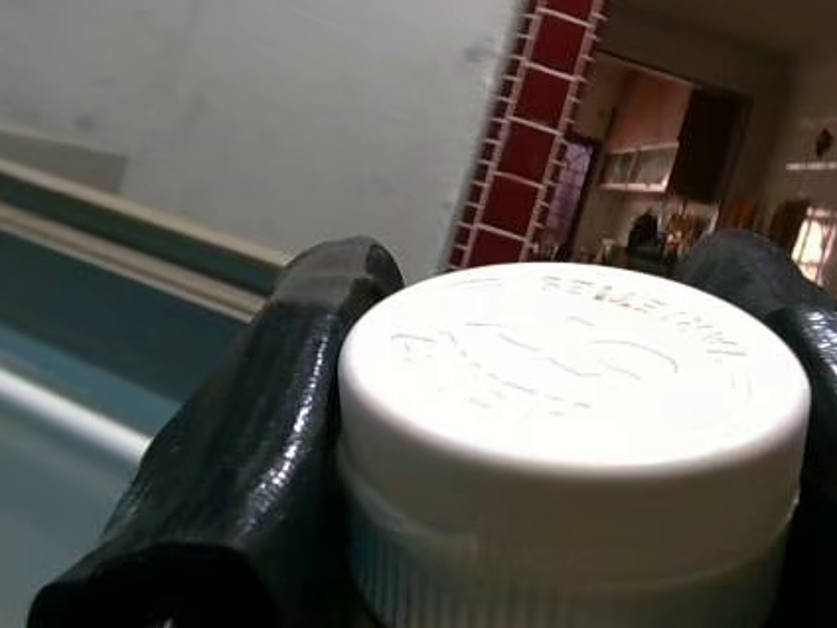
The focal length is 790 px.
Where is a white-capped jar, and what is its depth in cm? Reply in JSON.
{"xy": [575, 471], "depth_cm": 5.2}
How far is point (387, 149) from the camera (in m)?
0.893
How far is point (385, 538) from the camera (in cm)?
5.7
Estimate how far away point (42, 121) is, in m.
0.889
